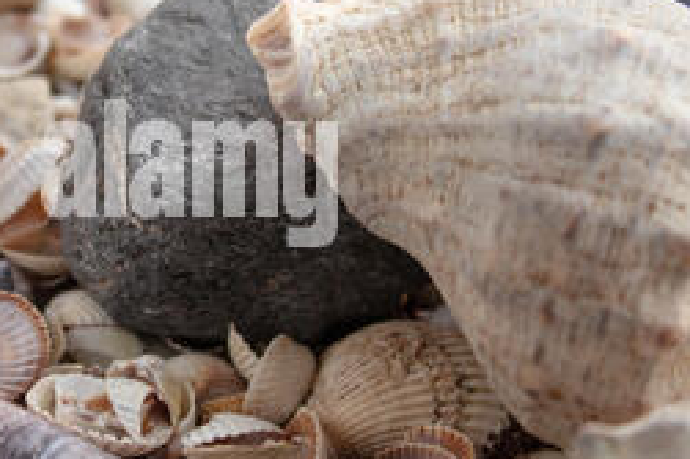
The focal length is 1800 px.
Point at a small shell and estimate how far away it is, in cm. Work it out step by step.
Location: (402, 388)
Endpoints: (312, 394), (487, 386)
Apparent size = √((487 - 312)² + (394 - 386)²) = 175 px
True size ≈ 2.6 cm
Depth = focal length · true size / apparent size = 1800 · 2.6 / 175 = 26.7 cm
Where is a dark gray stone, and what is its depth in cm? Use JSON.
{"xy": [235, 86], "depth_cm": 27.1}
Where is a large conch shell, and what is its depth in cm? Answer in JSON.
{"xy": [542, 169], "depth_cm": 23.0}
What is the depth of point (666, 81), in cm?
23.0
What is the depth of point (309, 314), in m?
0.275
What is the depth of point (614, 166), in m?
0.227
